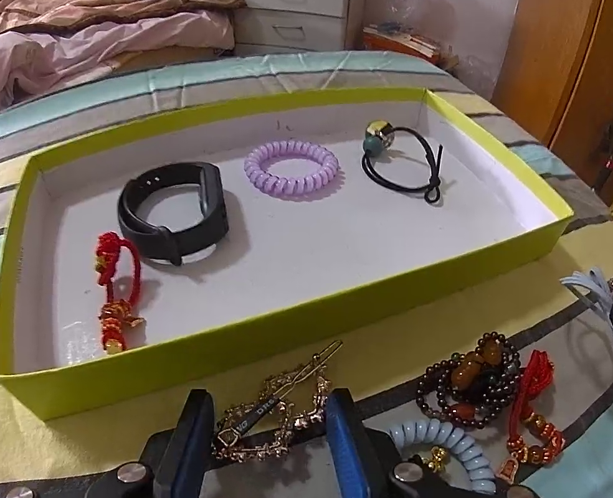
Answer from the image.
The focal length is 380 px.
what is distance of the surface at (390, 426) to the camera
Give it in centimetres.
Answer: about 12.5 centimetres
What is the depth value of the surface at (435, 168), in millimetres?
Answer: about 226 millimetres
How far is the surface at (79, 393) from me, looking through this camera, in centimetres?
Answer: about 10.3 centimetres
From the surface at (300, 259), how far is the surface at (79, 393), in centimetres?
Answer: about 10.9 centimetres
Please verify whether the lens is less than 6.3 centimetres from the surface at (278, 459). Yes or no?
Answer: no
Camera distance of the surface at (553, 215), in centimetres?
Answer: about 19.4 centimetres
